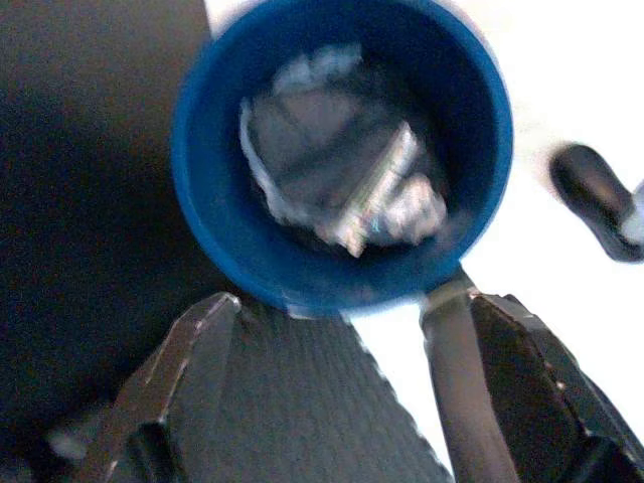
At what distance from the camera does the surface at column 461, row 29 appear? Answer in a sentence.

Seen from the camera, the surface at column 461, row 29 lies at a depth of 13.5 inches.

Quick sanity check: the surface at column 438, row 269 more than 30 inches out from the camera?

No

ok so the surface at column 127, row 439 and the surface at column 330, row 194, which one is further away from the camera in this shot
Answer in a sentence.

Between the surface at column 127, row 439 and the surface at column 330, row 194, the more distant from the lens is the surface at column 330, row 194.

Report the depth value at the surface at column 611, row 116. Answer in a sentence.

The camera sees the surface at column 611, row 116 at a depth of 22.8 inches.

